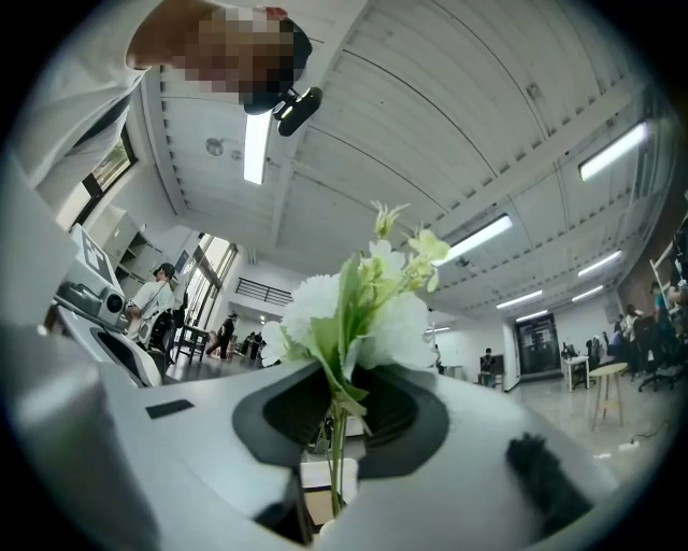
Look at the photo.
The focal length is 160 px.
The real-world distance between the surface at (393, 179) and the surface at (259, 214) is approximately 2.0 m.
The vector from the surface at (348, 143) to the surface at (311, 182) has a length of 0.6 m.
The distance from the surface at (198, 277) to the surface at (315, 227) is 4.5 m.
From the lens, the surface at (259, 214) is about 2.3 m away.
The camera's distance to the surface at (311, 182) comes out to 1.8 m.
The surface at (348, 143) sits 1.3 m from the camera.
Between the surface at (393, 179) and the surface at (315, 227), the one lying at greater depth is the surface at (315, 227).
Looking through the camera, the surface at (198, 277) is about 4.0 m away.
